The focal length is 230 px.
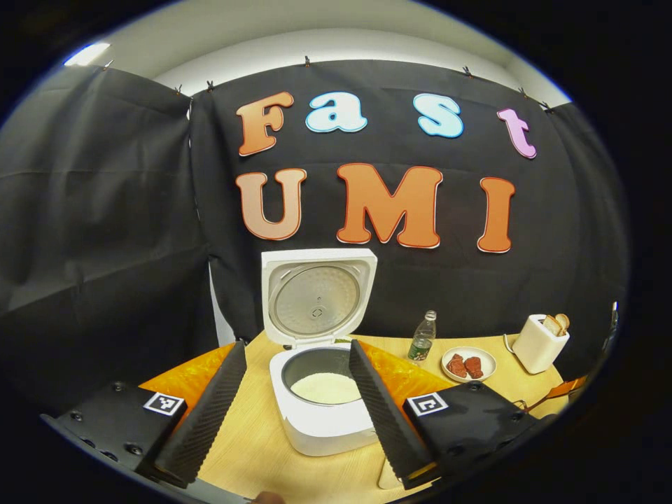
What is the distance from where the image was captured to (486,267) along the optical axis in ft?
2.39

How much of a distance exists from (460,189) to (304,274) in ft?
2.17

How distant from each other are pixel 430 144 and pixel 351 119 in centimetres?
31.6

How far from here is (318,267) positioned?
0.42m

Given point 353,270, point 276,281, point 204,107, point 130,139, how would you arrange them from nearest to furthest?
point 276,281 < point 353,270 < point 130,139 < point 204,107

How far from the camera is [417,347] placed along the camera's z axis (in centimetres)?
56.5

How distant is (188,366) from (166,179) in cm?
102.7

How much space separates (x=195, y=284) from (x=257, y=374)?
0.63m

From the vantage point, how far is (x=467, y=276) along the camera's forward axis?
75.4cm

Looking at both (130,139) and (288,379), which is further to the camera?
(130,139)

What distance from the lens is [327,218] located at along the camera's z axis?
0.81m

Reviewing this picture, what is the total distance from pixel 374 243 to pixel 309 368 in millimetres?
520

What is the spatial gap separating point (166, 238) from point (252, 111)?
0.76 metres

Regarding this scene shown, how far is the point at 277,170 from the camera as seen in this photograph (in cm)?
81.7

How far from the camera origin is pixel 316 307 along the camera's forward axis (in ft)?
1.51

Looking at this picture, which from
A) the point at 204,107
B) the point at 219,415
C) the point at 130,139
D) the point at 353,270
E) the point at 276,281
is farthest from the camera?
the point at 204,107

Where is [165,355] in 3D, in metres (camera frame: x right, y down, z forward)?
(-0.717, 0.524, 0.663)

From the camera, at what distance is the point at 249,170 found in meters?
0.85

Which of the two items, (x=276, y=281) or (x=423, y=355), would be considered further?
(x=423, y=355)

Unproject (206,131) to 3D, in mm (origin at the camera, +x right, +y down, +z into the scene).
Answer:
(-636, -730, 855)

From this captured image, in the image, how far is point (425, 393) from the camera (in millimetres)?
80

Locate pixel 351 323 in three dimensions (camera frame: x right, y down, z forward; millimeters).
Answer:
(41, 192, 511)

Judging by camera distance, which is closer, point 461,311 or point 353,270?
point 353,270
